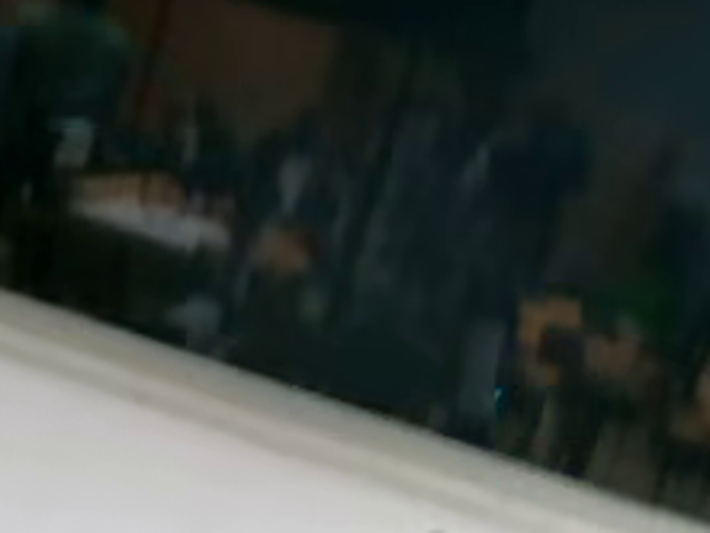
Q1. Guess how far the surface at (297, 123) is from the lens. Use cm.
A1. 79.2 cm.

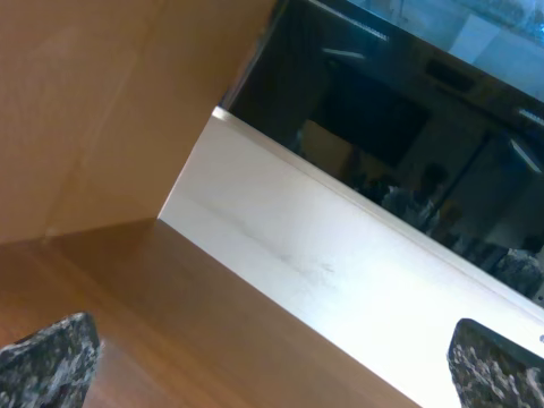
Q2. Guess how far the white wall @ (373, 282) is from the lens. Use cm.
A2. 98.1 cm.

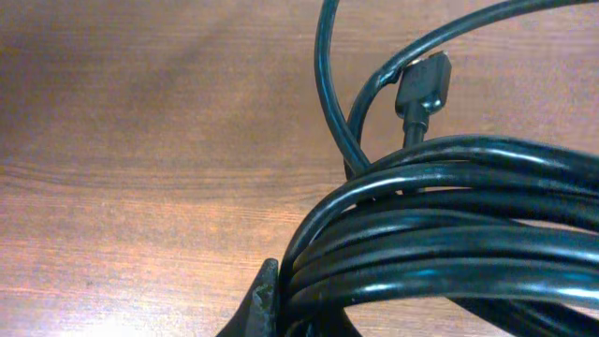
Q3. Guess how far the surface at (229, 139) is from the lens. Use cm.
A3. 32.2 cm.

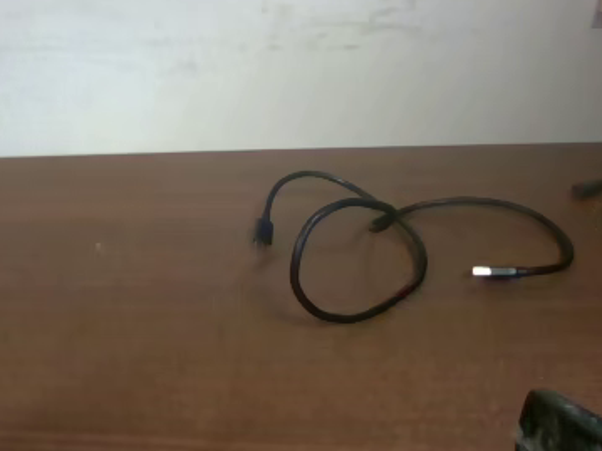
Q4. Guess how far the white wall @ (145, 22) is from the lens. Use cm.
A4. 54.7 cm.

